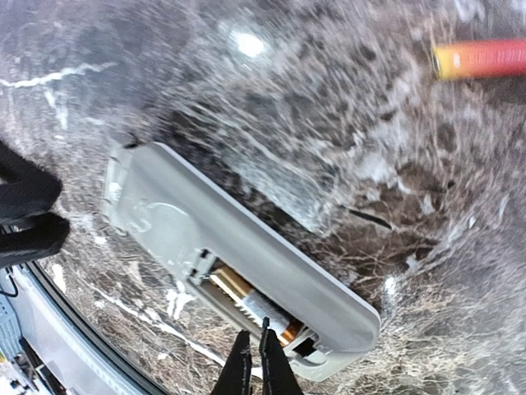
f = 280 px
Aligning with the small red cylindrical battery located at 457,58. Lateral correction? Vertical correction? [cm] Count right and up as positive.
6.0, 9.8
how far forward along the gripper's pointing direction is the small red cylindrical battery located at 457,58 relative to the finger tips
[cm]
1.2
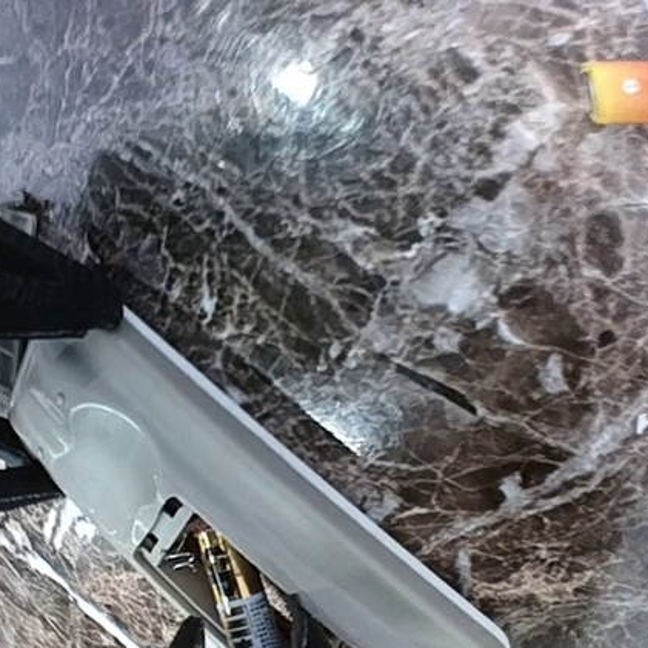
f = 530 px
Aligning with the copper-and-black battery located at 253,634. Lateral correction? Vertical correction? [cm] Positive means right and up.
0.1, 0.2
